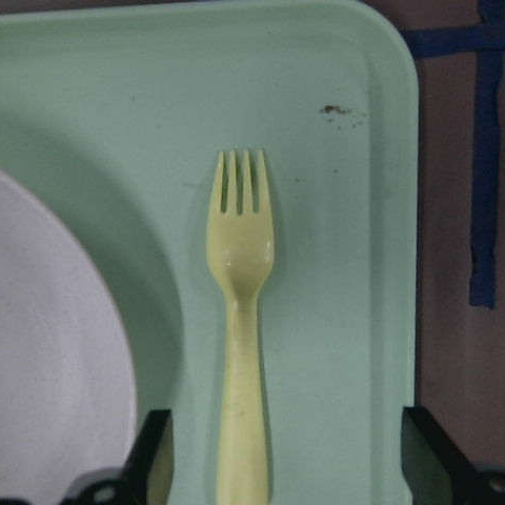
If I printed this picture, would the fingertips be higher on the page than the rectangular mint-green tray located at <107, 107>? No.
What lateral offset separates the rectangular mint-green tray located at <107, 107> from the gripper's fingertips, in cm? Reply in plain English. The sideways correction needed to align the end effector with the rectangular mint-green tray located at <107, 107> is 6.5cm left.
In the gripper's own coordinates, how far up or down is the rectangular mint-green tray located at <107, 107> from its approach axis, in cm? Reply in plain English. For the arm to point straight at the rectangular mint-green tray located at <107, 107>, its up/down shift in the gripper frame is 10.9cm up.
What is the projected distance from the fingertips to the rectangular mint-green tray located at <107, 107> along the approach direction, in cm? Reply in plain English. Depth-wise, along the approach, the rectangular mint-green tray located at <107, 107> lies in front of the fingers by 3.2cm.
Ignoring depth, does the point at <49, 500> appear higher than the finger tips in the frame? No.
